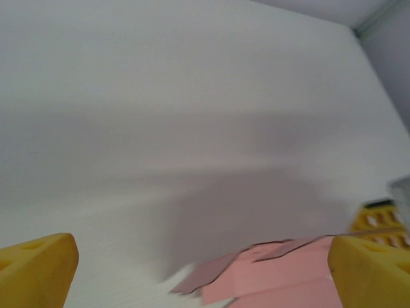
Which of the paper box located at 288,279 or the spot at 251,31 is the shorter distance from the camera?
The paper box located at 288,279 is nearer the lens.

Checking: how far is the spot at 128,220 from my camera right now?
Roughly 26.1 cm.

Please give distance of the paper box located at 288,279 from the spot at 128,220.
About 20.8 cm apart.

Is the camera more than 10 cm away from the spot at 37,235? (yes/no)
Yes.

